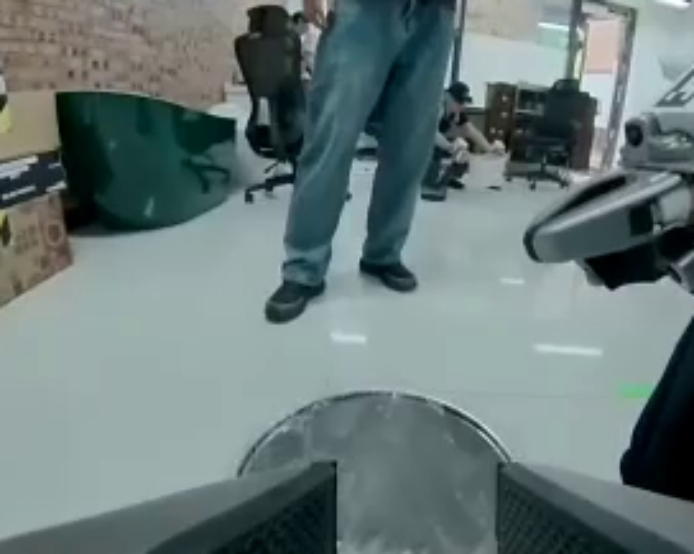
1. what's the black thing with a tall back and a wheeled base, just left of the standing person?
It's an office chair.
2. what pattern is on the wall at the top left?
brickwork
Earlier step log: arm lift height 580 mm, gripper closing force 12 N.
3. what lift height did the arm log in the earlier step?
The arm logged a lift height of 580 mm.
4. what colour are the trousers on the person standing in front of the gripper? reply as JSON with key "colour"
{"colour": "blue"}
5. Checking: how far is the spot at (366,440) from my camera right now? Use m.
Roughly 0.38 m.
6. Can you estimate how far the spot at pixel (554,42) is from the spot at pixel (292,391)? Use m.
Roughly 5.76 m.
